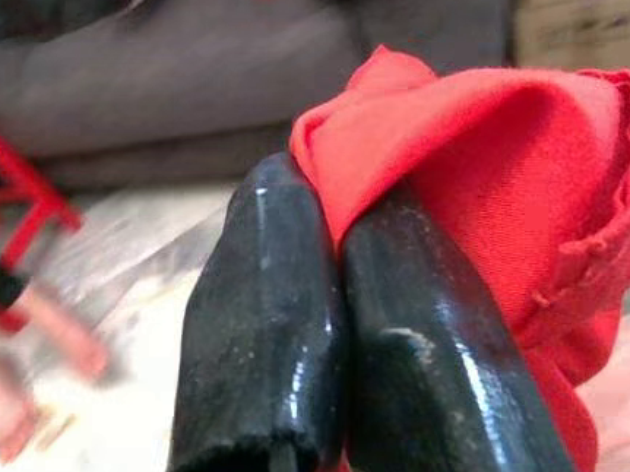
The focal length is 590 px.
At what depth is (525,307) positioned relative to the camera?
0.080m

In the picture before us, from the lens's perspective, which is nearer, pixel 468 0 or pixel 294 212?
pixel 294 212

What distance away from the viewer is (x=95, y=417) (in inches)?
39.35

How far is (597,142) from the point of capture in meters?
0.075

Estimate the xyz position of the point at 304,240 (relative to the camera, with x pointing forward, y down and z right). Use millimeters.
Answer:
(62, 0, -1)

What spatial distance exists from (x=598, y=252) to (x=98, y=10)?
0.585ft

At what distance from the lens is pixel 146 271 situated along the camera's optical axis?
1.189m

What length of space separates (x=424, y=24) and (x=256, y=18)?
0.853 feet

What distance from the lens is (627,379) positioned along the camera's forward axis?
1.679 ft

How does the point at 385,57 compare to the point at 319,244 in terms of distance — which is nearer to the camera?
the point at 319,244

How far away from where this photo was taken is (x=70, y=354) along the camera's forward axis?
3.226 ft

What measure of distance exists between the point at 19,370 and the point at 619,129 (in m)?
1.126

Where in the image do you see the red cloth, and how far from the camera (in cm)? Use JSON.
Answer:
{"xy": [488, 176], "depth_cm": 7.9}

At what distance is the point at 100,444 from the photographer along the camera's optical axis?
37.92 inches

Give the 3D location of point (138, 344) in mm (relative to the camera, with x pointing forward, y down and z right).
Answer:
(1077, 200, -328)

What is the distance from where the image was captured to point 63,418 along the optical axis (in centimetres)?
101.3

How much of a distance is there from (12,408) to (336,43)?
0.812 metres

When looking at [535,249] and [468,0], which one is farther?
[468,0]
